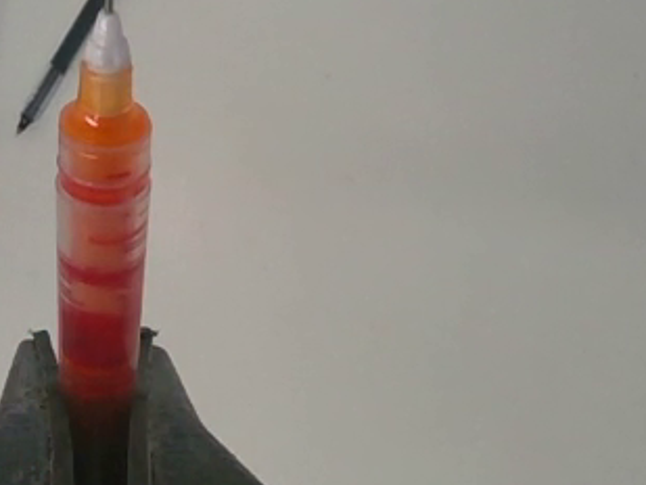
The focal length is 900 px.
What's the distance to the spot at pixel (x=34, y=253) from the camera position, in centimeters?
=> 43.6
which is deeper the spot at pixel (x=134, y=406) or the spot at pixel (x=437, y=155)
=> spot at pixel (x=437, y=155)
What's the range from the camera to the spot at pixel (x=557, y=318), in centimeters?
=> 37.1
Quick sanity check: the spot at pixel (x=431, y=40) more than 20 cm out from the camera? Reply YES or NO.
=> YES
